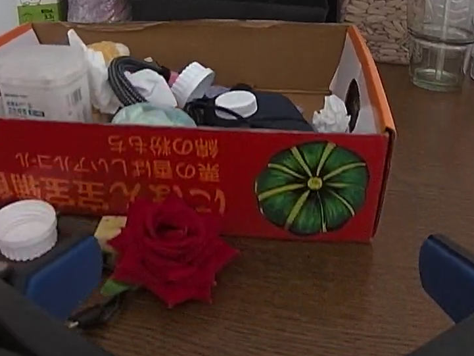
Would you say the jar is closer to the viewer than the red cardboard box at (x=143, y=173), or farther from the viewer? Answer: farther
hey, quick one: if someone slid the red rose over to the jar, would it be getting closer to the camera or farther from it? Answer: farther
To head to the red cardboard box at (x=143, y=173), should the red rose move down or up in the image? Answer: up
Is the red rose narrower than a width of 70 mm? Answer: yes
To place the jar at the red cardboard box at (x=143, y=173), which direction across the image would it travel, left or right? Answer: left
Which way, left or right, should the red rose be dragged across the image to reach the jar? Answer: right
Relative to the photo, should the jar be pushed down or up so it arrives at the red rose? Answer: down
